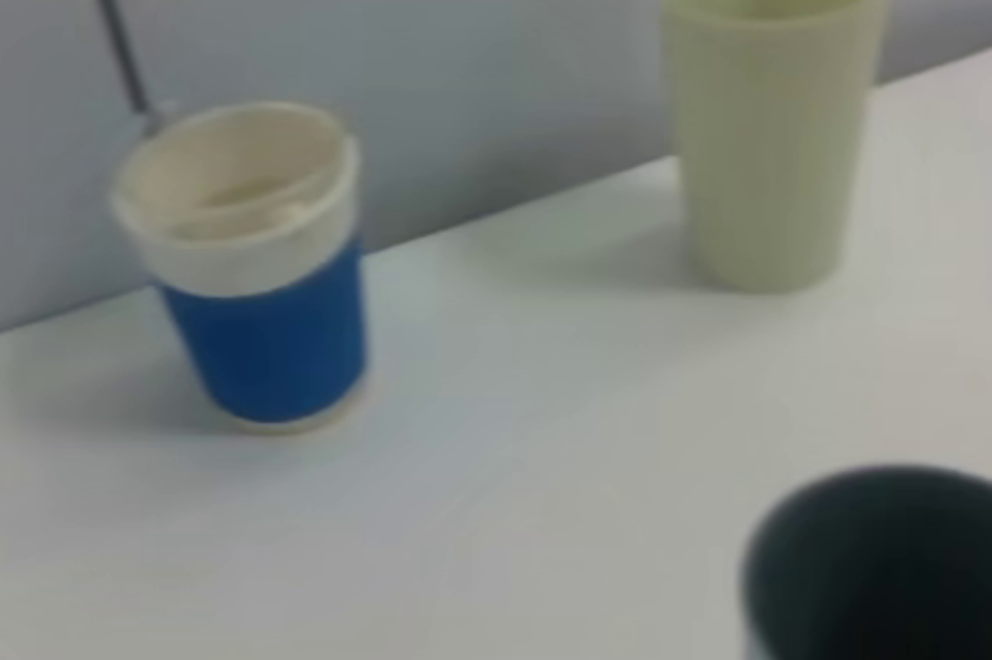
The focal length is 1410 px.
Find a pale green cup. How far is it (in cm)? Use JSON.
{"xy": [767, 101], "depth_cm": 49.0}
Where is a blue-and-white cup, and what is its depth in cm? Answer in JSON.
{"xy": [249, 263], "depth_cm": 46.2}
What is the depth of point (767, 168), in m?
0.510
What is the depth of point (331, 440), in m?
0.494
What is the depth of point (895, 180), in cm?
60.4
